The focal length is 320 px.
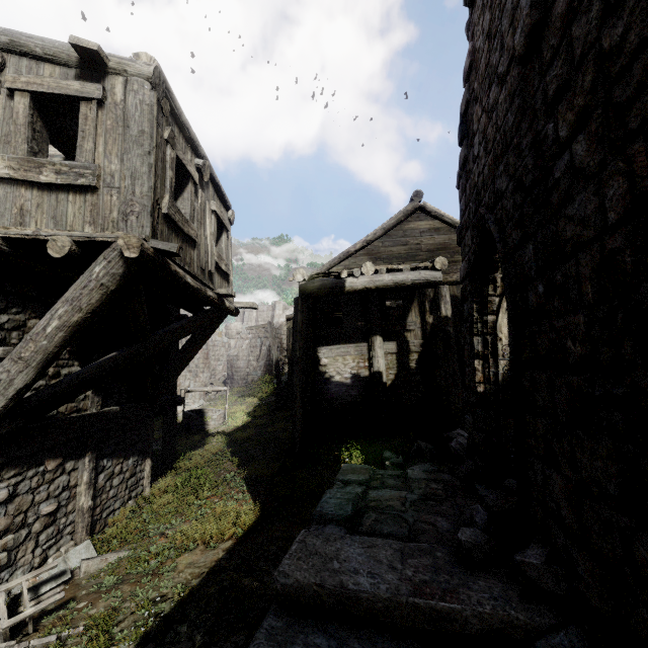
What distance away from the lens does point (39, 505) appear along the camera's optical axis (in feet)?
17.2

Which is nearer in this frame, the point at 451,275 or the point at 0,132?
the point at 0,132

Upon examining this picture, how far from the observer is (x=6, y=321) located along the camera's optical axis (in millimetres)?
4770

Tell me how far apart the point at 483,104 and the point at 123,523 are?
10167 millimetres

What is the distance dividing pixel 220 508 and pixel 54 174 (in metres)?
6.45

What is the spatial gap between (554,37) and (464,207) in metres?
3.74

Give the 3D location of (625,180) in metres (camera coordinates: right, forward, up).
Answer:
(1.68, 1.80, 0.80)

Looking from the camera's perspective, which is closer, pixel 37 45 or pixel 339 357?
pixel 37 45

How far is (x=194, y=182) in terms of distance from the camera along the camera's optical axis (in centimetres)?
642

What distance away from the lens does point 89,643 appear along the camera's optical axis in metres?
3.80

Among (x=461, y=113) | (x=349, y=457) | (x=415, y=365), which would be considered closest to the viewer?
(x=461, y=113)

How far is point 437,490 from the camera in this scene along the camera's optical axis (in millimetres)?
5039

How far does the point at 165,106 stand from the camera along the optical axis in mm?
5168

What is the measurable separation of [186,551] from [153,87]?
292 inches

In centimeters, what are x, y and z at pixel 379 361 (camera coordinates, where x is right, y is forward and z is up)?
(198, 1162, -136)

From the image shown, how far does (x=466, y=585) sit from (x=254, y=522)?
4426mm

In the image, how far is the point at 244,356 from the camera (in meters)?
28.1

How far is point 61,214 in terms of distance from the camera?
14.6ft

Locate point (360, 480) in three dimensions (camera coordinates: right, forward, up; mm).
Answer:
(611, 5359, -2588)

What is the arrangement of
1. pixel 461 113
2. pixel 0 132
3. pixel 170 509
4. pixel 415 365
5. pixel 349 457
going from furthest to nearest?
pixel 415 365, pixel 349 457, pixel 170 509, pixel 461 113, pixel 0 132

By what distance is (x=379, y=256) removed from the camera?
12672mm

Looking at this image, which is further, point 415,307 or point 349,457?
point 415,307

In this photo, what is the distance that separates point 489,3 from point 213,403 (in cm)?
2249
